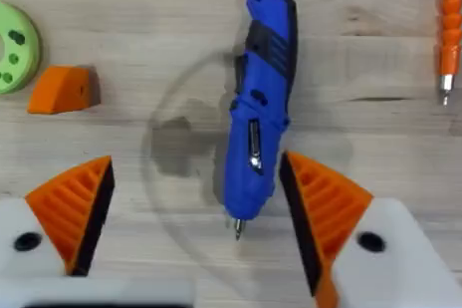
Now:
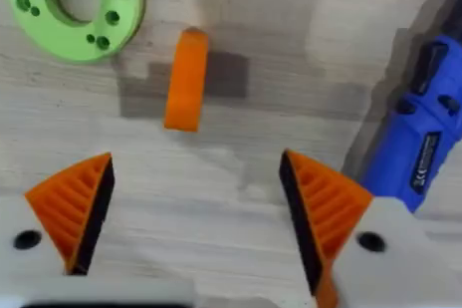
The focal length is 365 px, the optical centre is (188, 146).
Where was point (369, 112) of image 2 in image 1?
[222, 120]
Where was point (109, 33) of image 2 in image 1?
[11, 70]
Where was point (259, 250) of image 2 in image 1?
[161, 263]
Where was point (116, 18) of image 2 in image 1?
[16, 58]
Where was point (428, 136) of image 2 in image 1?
[251, 122]
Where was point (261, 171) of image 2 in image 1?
[148, 181]
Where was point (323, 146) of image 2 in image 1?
[193, 152]
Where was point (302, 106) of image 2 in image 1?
[168, 119]
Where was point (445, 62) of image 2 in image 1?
[248, 66]
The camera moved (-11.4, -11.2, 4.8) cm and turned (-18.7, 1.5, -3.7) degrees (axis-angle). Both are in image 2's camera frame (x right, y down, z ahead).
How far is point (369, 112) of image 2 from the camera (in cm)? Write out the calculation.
In image 1: (222, 120)
Lens distortion: small
Without the rotation = (222, 120) rotated by (18.7, -1.5, 3.7) degrees = (220, -5)
Disparity in x = 220 - 369 = -149 px
Pixels from centre = 220 - 188 = 32 px
Depth = (focal length × move right - pixels from centre × move ahead) / disparity = (365 × (-11.4) - 32 × 4.8) / (-149) = (-4161 - 153.6) / (-149) = -4314.6 / (-149) = 29.0 cm
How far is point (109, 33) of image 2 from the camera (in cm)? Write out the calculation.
In image 1: (11, 70)
Lens distortion: small
Without the rotation = (11, 70) rotated by (18.7, -1.5, 3.7) degrees = (-17, -85)
Disparity in x = -17 - 109 = -126 px
Pixels from centre = -17 - 188 = -205 px
Depth = (focal length × move right - pixels from centre × move ahead) / disparity = (365 × (-11.4) - (-205) × 4.8) / (-126) = (-4161 - (-984)) / (-126) = -3177 / (-126) = 25.2 cm
